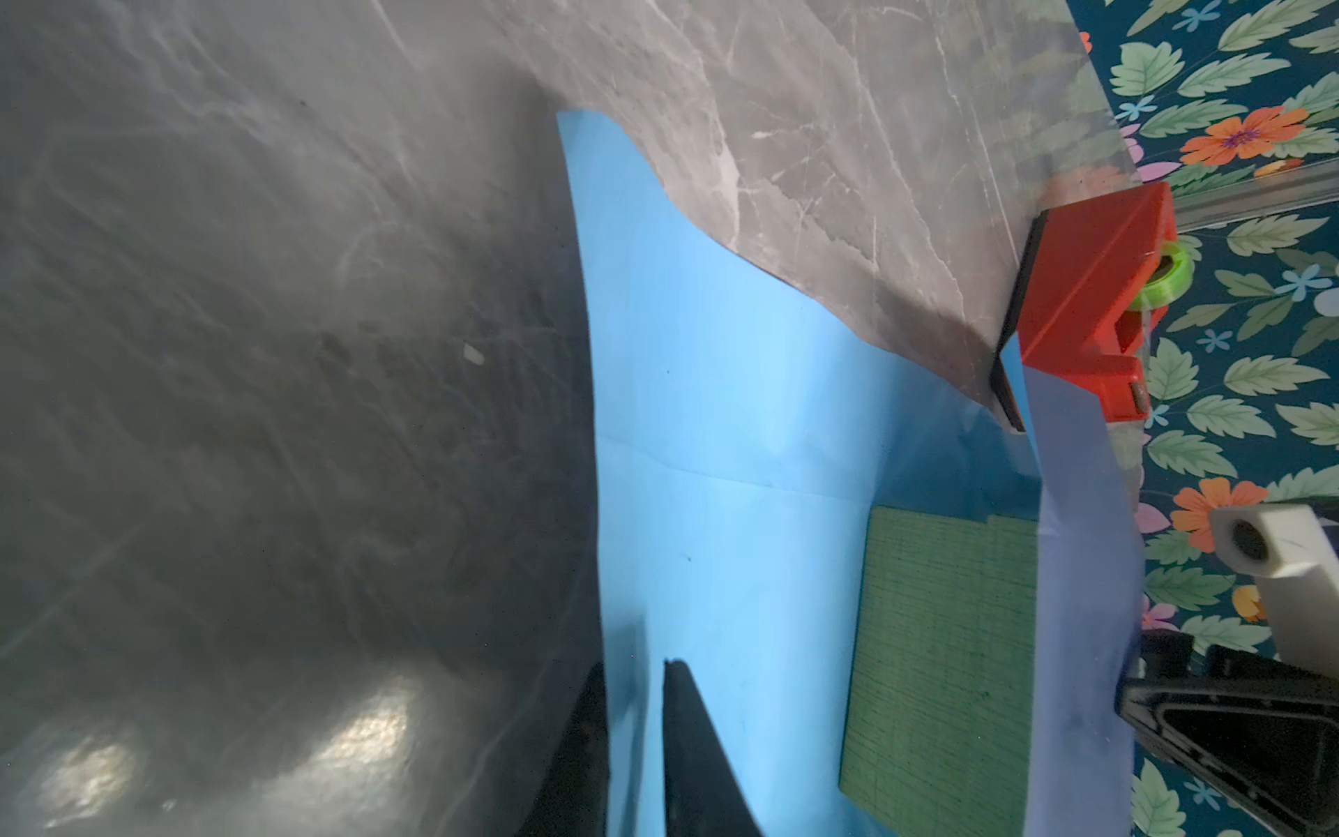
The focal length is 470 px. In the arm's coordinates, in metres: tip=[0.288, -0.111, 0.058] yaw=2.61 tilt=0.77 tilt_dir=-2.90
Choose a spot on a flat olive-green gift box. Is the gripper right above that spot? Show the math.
Flat olive-green gift box: pixel (941, 652)
Where the gripper would land: (542, 619)
Offset right in the picture ≈ 0.152 m
Offset up in the picture ≈ -0.031 m
Picture right, in the arm's axes = (cos(yaw), sin(yaw)) = (cos(2.61), sin(2.61)) = (-0.862, 0.507)
Picture up, in the arm's axes = (-sin(yaw), cos(yaw)) = (-0.507, -0.862)
Move = offset right · picture right + offset up · picture up = 0.152 · (-0.862, 0.507) + (-0.031) · (-0.507, -0.862) = (-0.115, 0.104) m
Target = tip + move = (0.288, -0.111) + (-0.115, 0.104) = (0.173, -0.007) m
Distance to move = √((-0.115)² + 0.104²) = 0.155 m
Lined up (within 0.02 m)? 0.155 ≥ 0.02, so no
